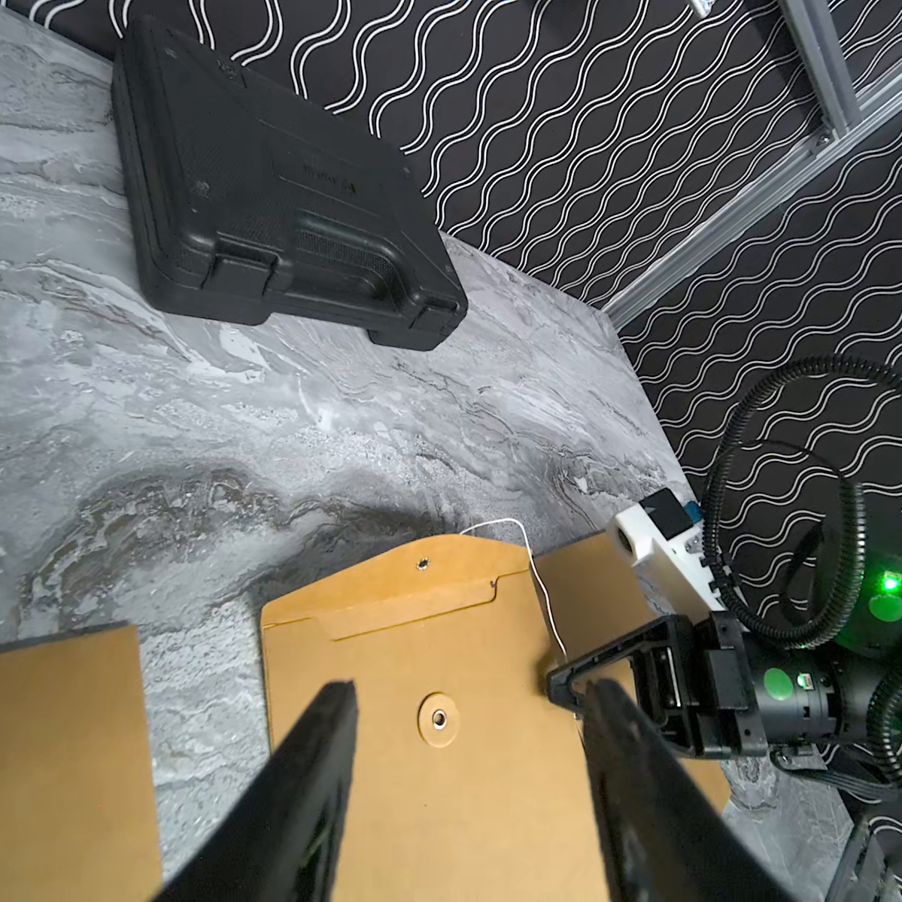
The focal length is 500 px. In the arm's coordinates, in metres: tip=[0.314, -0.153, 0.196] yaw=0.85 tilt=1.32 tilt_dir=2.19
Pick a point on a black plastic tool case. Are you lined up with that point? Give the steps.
Black plastic tool case: pixel (278, 208)
Spot straight below the gripper: (164, 829)
Offset right in the image ~ -0.070 m, ignoring height (the point only appears right of the landing spot because of the viewpoint)
Offset up in the image ~ 0.275 m
Image right, in the arm's axes = (cos(yaw), sin(yaw)) = (cos(0.85), sin(0.85)) = (0.660, 0.751)
Image up, in the arm's axes = (-sin(yaw), cos(yaw)) = (-0.751, 0.660)
Move = offset right * image right + offset up * image up = -0.070 * (0.660, 0.751) + 0.275 * (-0.751, 0.660) = (-0.253, 0.129) m
Target = tip + move = (0.314, -0.153) + (-0.253, 0.129) = (0.061, -0.024) m
Distance to move = sqrt((-0.253)**2 + 0.129**2) = 0.284 m
Lined up (within 0.02 m)? 0.284 >= 0.02, so no
